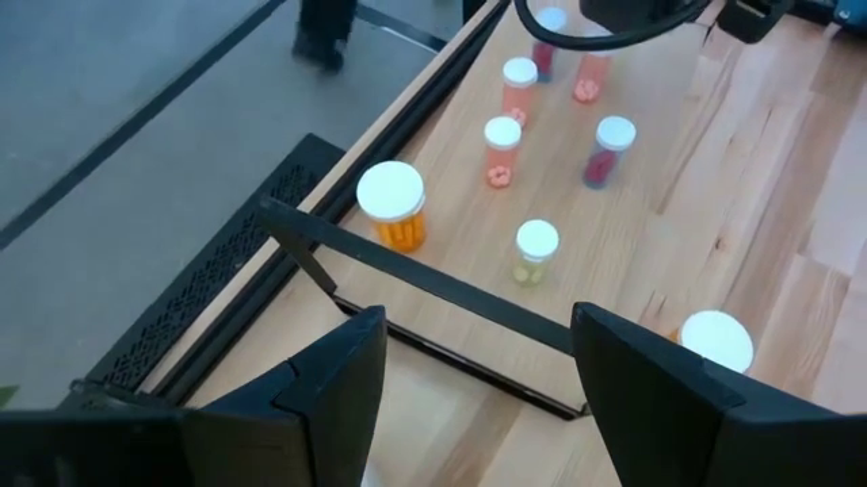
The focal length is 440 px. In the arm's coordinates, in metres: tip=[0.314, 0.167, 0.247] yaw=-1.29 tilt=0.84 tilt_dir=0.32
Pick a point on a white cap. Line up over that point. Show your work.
White cap: at (389, 191)
Spot straight below the gripper: (467, 428)
Error right in the picture ≈ -0.049 m
Error up in the picture ≈ 0.138 m
Picture right, in the arm's axes = (cos(yaw), sin(yaw)) = (cos(-1.29), sin(-1.29)) = (0.277, -0.961)
Picture up, in the arm's axes = (-sin(yaw), cos(yaw)) = (0.961, 0.277)
Move = error right · picture right + error up · picture up = -0.049 · (0.277, -0.961) + 0.138 · (0.961, 0.277) = (0.119, 0.085) m
Goal = tip + move = (0.314, 0.167) + (0.119, 0.085) = (0.433, 0.252) m
Distance to move = √(0.119² + 0.085²) = 0.146 m
Lined up before the move (within 0.02 m)? 0.146 ≥ 0.02, so no
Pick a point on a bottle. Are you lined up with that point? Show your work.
Bottle: at (537, 238)
Spot straight below the gripper: (467, 428)
Error right in the picture ≈ 0.047 m
Error up in the picture ≈ 0.101 m
Picture right, in the arm's axes = (cos(yaw), sin(yaw)) = (cos(-1.29), sin(-1.29)) = (0.277, -0.961)
Picture up, in the arm's axes = (-sin(yaw), cos(yaw)) = (0.961, 0.277)
Move = error right · picture right + error up · picture up = 0.047 · (0.277, -0.961) + 0.101 · (0.961, 0.277) = (0.110, -0.017) m
Goal = tip + move = (0.314, 0.167) + (0.110, -0.017) = (0.424, 0.150) m
Distance to move = √(0.110² + (-0.017)²) = 0.111 m
Lined up (within 0.02 m)? 0.111 ≥ 0.02, so no
